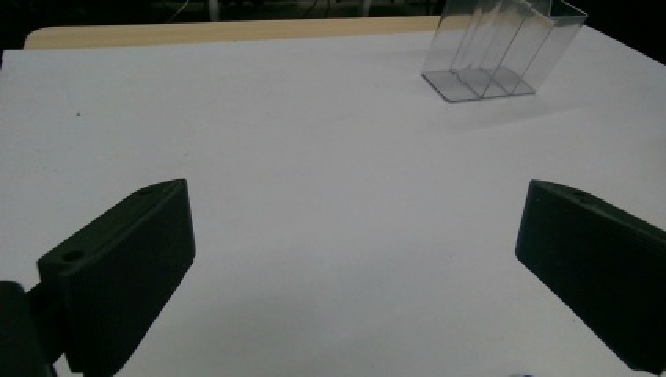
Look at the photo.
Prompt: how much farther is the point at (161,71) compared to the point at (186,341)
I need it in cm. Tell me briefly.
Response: Looks like 14.9 centimeters.

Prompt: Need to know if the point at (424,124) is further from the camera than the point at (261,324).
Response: yes

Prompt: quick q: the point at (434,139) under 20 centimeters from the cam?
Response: no

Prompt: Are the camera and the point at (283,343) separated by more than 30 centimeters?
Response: no

